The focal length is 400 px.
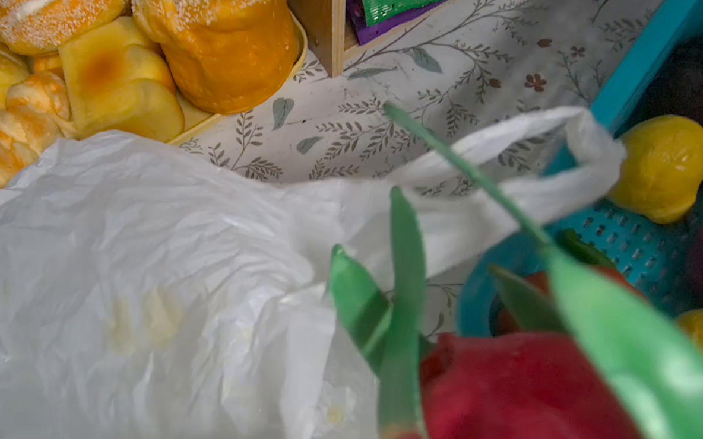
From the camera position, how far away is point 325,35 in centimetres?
33.6

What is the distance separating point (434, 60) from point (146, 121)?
24.4 cm

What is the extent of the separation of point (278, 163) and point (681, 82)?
281 mm

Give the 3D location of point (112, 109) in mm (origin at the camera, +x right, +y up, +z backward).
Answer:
(-180, 77, -283)

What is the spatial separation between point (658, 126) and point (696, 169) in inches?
1.29

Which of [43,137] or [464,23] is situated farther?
[464,23]

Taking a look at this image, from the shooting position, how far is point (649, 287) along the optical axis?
0.302 meters

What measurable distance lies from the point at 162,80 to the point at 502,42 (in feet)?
0.936

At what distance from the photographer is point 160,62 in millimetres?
309

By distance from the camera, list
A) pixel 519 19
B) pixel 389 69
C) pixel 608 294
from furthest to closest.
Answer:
pixel 519 19, pixel 389 69, pixel 608 294

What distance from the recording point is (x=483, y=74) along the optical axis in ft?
1.217

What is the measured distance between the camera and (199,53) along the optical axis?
286 millimetres

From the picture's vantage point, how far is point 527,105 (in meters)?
0.361

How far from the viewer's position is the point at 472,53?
37.9cm

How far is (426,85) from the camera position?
365mm

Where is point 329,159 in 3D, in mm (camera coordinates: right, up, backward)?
(-21, 44, -333)

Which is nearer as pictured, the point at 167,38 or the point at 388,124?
the point at 167,38

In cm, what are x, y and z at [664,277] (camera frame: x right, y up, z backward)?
(20.7, -4.0, -30.5)

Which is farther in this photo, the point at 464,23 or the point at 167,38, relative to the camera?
the point at 464,23

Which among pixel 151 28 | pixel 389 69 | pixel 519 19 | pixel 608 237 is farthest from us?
pixel 519 19

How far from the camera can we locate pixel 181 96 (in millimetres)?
336

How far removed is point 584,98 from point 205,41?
29.8 centimetres

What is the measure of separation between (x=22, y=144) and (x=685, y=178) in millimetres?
456
